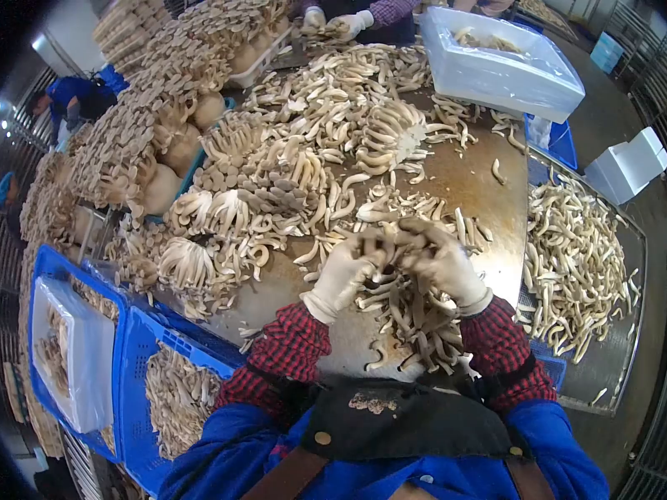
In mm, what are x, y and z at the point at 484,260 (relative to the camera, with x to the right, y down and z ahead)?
(330, 21, 493)

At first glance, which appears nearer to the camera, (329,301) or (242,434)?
(242,434)

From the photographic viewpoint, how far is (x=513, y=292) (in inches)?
18.20

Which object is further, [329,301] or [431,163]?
[431,163]

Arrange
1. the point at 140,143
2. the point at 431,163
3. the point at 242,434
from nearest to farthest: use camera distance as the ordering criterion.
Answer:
1. the point at 242,434
2. the point at 140,143
3. the point at 431,163

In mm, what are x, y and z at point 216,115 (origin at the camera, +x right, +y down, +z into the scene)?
(-361, -406, 644)

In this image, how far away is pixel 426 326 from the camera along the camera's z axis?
45.7cm

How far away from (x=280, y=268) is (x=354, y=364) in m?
0.266

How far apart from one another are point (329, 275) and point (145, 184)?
507 mm

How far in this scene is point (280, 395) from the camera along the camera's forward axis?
0.312 m

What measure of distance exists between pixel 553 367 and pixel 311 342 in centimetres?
120.6

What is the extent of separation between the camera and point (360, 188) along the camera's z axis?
59.4cm

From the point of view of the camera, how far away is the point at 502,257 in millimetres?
491

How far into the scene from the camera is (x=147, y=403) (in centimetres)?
51.4

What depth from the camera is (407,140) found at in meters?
0.527

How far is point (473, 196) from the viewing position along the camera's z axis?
544 mm

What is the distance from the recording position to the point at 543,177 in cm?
65.6

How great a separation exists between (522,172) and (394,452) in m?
0.712

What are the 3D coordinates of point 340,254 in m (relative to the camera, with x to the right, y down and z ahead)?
(0.010, 0.006, 0.367)

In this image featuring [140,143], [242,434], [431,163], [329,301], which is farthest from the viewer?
[431,163]

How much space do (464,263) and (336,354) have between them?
335mm

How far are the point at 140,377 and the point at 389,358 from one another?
2.255 feet
